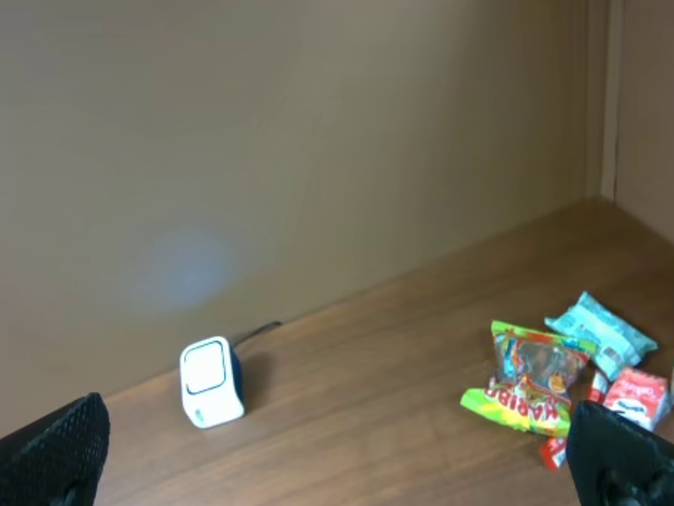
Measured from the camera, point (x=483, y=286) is 83.7 cm away.
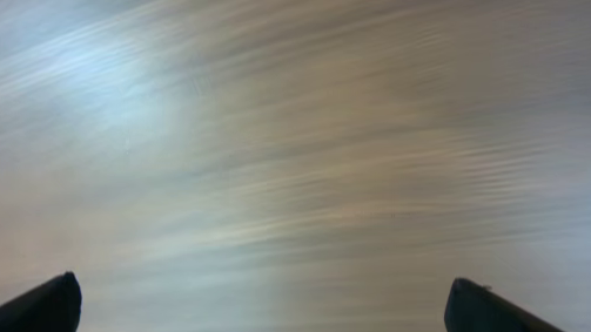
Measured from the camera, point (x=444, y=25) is 18.4 cm away.
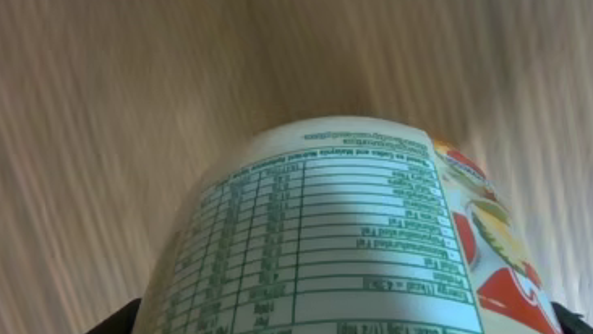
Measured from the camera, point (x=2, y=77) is 16.4 cm away.
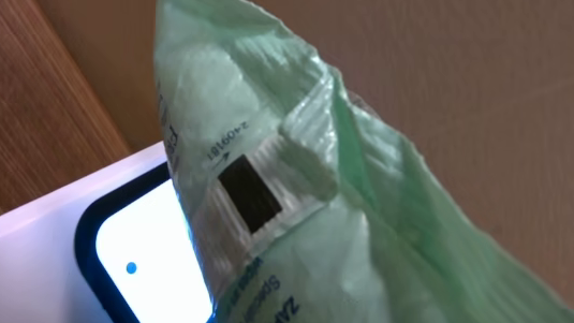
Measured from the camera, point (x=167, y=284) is 12.0 cm away.
